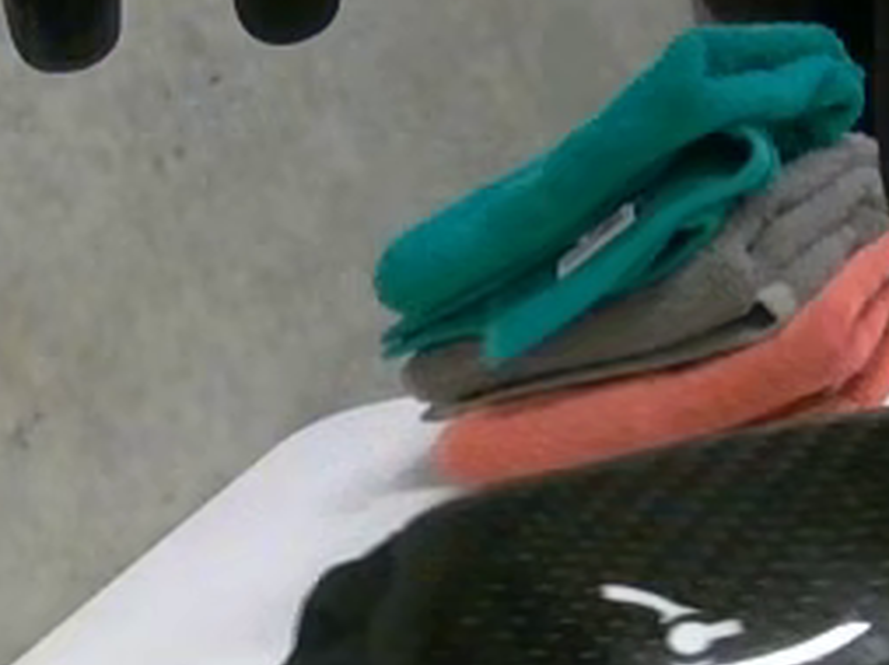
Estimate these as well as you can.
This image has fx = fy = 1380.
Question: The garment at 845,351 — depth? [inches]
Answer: Looks like 21.8 in.

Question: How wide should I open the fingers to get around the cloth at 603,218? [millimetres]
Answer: I'd estimate 69 mm.

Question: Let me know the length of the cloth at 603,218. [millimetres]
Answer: around 241 mm

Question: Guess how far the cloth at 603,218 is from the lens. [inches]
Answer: Roughly 23.1 in.

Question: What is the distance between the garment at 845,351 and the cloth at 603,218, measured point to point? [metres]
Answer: I'd say 0.114 m.

